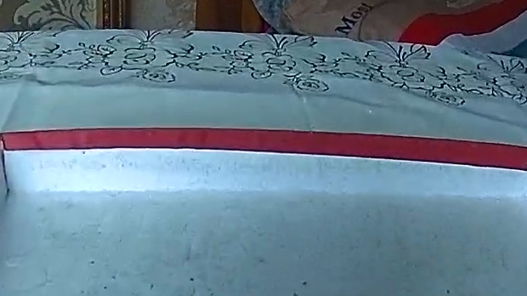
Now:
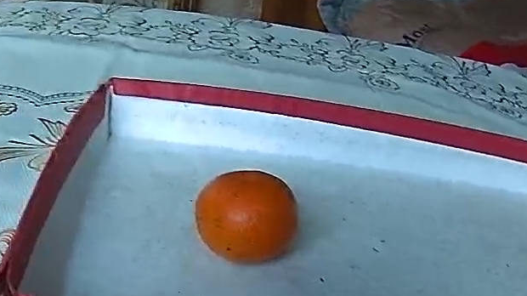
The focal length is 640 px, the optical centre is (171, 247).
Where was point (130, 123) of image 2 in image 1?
[28, 177]
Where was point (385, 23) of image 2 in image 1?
[322, 7]
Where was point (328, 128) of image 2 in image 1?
[240, 156]
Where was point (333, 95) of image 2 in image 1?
[249, 114]
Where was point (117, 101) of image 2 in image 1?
[10, 157]
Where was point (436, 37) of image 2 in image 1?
[377, 14]
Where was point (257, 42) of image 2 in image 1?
[175, 56]
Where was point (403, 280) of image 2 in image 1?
out of view
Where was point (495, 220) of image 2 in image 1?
[433, 236]
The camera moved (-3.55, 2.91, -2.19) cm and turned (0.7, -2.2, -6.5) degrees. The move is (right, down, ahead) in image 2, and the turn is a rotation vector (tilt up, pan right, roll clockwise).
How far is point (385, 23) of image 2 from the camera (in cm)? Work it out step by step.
Same point in image 1: (322, 7)
Lens distortion: too large to triangulate
Depth ≈ 105.4 cm
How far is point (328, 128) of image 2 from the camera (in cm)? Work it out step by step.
Same point in image 1: (240, 156)
Lens distortion: too large to triangulate
Depth ≈ 35.5 cm
